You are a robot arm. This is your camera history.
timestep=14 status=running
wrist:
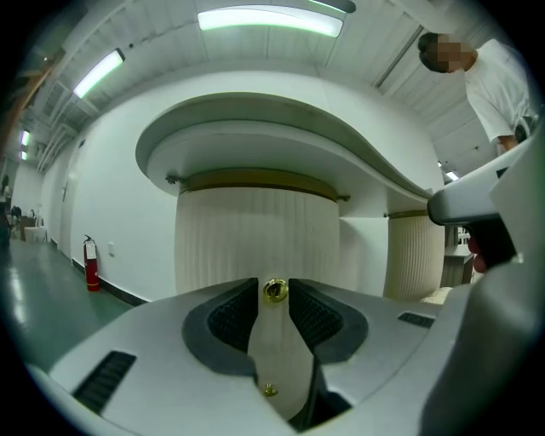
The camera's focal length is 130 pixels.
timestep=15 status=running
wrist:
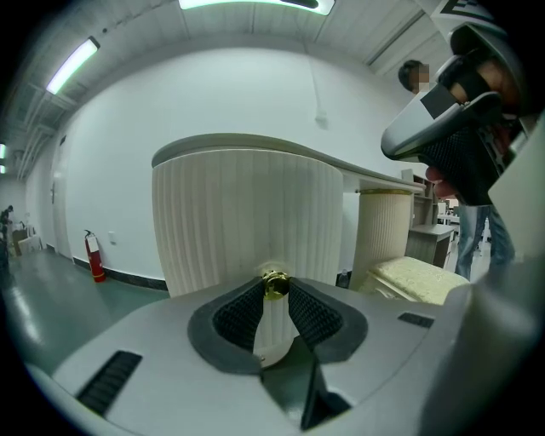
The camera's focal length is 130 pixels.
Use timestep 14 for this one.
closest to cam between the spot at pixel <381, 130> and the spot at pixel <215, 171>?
the spot at pixel <215, 171>
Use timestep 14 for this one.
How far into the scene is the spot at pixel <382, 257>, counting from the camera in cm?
71.3 centimeters
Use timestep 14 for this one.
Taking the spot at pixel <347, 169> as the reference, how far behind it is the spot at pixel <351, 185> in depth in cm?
4.9 centimeters
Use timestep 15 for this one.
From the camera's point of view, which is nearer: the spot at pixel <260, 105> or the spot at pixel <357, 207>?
the spot at pixel <260, 105>
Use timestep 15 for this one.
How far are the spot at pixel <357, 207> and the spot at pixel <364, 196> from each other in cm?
37.6 centimeters
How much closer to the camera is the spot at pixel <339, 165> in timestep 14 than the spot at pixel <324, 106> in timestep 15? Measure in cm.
65.3 centimeters
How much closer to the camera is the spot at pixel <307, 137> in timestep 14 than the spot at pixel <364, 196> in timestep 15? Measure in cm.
46.5 centimeters
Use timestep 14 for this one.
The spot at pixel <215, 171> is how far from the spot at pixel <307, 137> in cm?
12.0 centimeters
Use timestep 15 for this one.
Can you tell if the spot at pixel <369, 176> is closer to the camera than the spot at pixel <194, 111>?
yes
